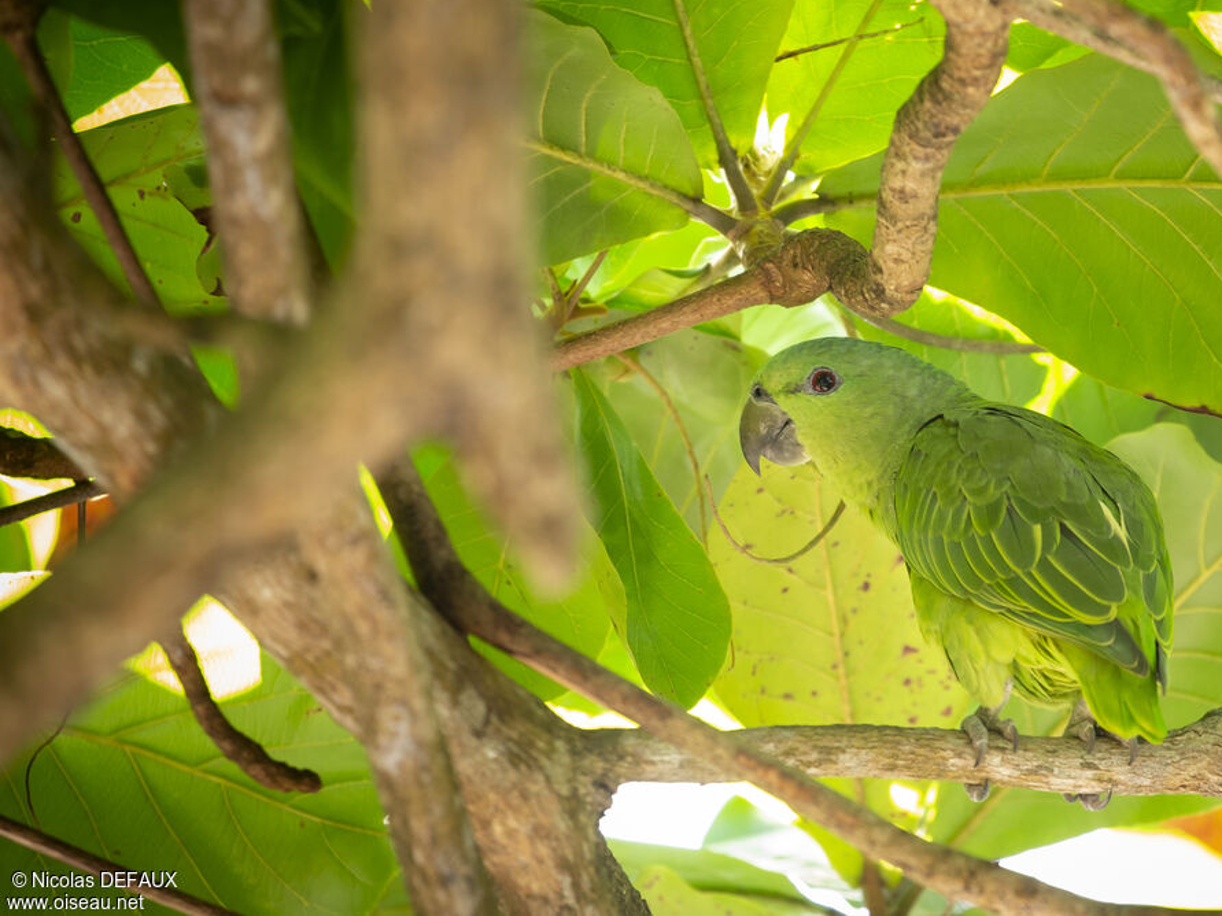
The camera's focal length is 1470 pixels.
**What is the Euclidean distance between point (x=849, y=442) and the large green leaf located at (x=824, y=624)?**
I get 8.3 cm.

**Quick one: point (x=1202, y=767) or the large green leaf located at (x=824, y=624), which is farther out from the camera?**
My answer is the large green leaf located at (x=824, y=624).

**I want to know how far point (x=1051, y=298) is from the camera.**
That's 55.0 cm.

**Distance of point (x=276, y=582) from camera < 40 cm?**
yes

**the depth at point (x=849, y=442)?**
Maybe 65.3 cm.

